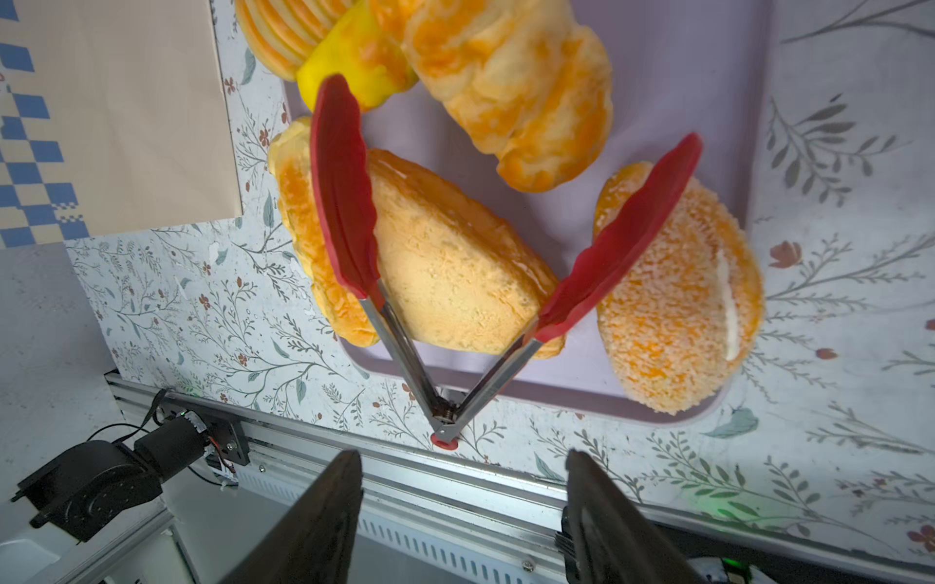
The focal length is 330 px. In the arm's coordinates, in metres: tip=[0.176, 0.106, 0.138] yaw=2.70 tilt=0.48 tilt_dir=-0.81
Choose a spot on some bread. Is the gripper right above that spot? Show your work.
Bread: pixel (677, 331)
Spot straight below the gripper: (517, 371)
Gap right in the image: about 0.059 m
Gap up in the image: about 0.021 m
Image right, in the arm's axes = (cos(yaw), sin(yaw)) = (cos(2.70), sin(2.70)) = (-0.904, 0.427)
Image up, in the arm's axes = (-sin(yaw), cos(yaw)) = (-0.427, -0.904)
Move = gap right * image right + gap up * image up = 0.059 * (-0.904, 0.427) + 0.021 * (-0.427, -0.904) = (-0.062, 0.006) m
Target = tip + move = (0.176, 0.106) + (-0.062, 0.006) = (0.114, 0.112) m
Length of the move = sqrt((-0.062)^2 + 0.006^2) = 0.062 m
Lined up (within 0.02 m)? 0.062 >= 0.02, so no
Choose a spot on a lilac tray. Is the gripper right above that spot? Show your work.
Lilac tray: pixel (686, 51)
Spot straight below the gripper: (517, 371)
Gap right in the image: about 0.051 m
Gap up in the image: about 0.126 m
Image right, in the arm's axes = (cos(yaw), sin(yaw)) = (cos(2.70), sin(2.70)) = (-0.904, 0.427)
Image up, in the arm's axes = (-sin(yaw), cos(yaw)) = (-0.427, -0.904)
Move = gap right * image right + gap up * image up = 0.051 * (-0.904, 0.427) + 0.126 * (-0.427, -0.904) = (-0.100, -0.092) m
Target = tip + move = (0.176, 0.106) + (-0.100, -0.092) = (0.076, 0.014) m
Length of the move = sqrt((-0.100)^2 + (-0.092)^2) = 0.136 m
Lined up (within 0.02 m)? 0.136 >= 0.02, so no
